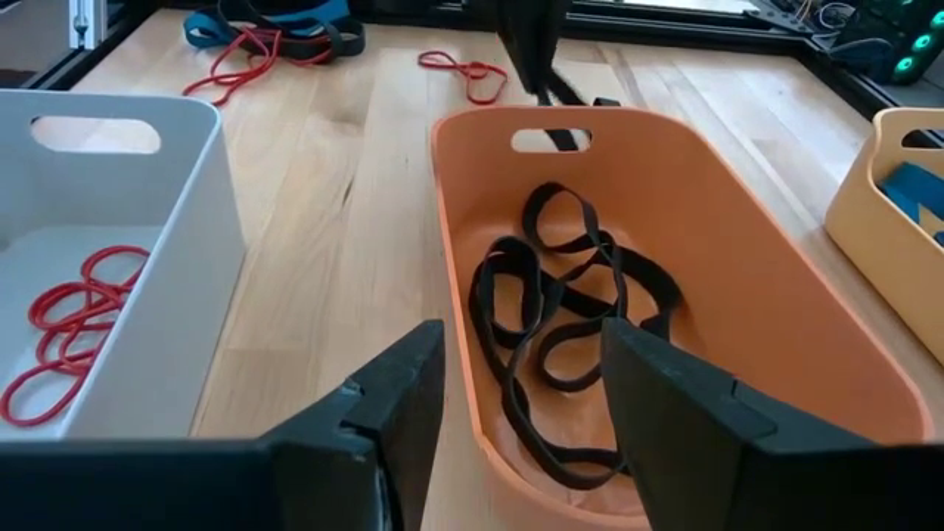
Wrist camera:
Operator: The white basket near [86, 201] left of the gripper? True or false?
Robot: True.
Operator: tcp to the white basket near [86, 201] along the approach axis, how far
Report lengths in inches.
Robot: 6.3 in.
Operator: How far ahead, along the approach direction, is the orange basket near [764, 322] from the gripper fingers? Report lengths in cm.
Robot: 9.1 cm.
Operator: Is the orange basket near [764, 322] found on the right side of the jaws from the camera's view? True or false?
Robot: True.
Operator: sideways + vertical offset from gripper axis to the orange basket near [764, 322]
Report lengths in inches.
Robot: 4.7 in to the right, 1.6 in down.
